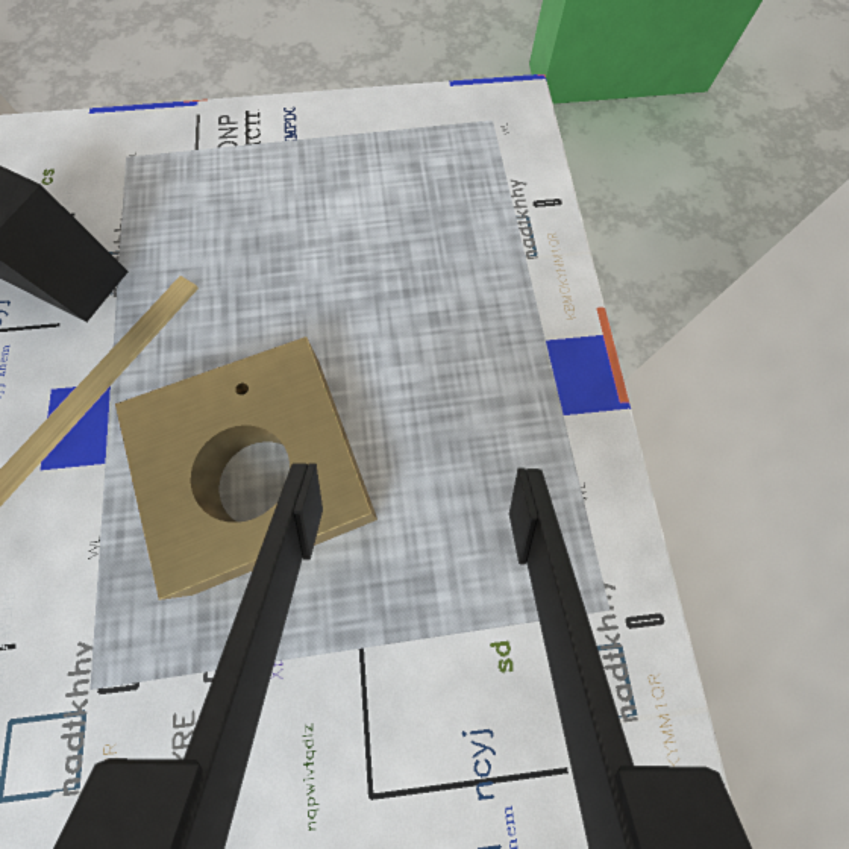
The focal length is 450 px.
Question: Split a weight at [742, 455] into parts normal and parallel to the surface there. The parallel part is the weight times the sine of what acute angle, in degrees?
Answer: roughly 90 deg

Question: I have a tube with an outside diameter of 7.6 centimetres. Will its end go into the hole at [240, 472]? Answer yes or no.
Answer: no

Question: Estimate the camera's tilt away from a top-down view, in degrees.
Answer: roughly 17 deg

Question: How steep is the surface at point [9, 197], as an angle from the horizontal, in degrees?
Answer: roughly 1 deg

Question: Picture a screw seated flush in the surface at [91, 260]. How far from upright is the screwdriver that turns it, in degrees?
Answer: roughly 90 deg

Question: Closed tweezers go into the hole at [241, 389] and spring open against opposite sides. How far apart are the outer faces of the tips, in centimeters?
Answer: roughly 0.6 centimetres

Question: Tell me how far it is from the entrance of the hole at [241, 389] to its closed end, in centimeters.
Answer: roughly 0.8 centimetres

